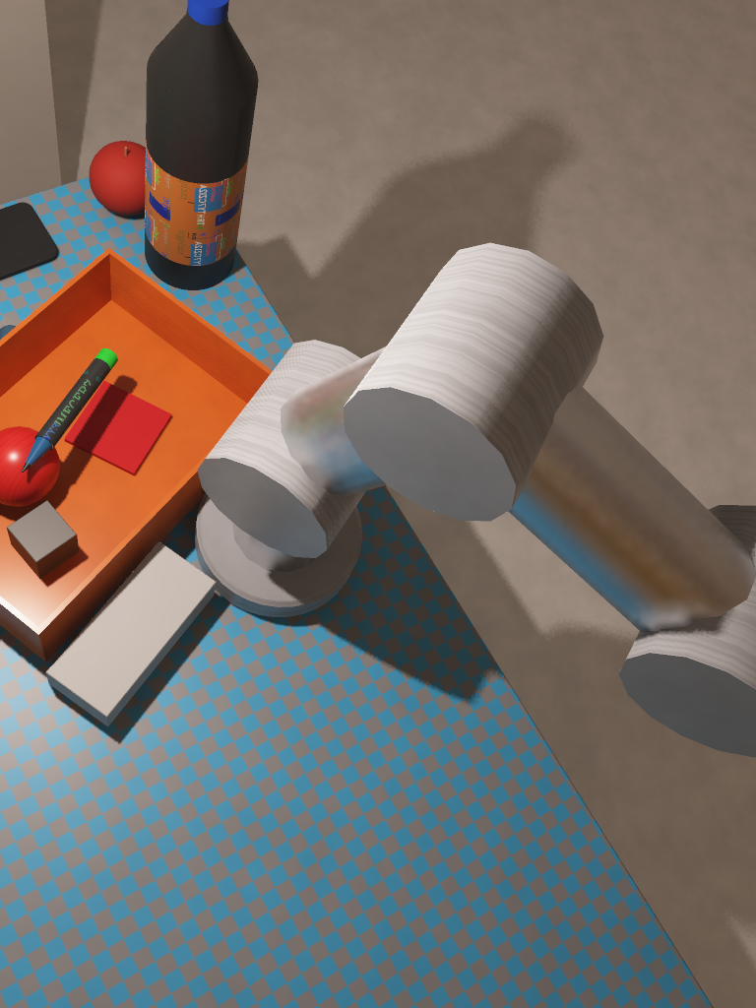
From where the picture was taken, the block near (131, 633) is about 868 mm away.
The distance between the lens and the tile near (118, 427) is 969 mm.
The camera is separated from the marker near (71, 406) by 895 mm.
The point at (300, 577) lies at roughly 917 mm from the camera.
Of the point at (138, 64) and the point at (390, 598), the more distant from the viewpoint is the point at (138, 64).
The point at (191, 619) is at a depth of 906 mm.
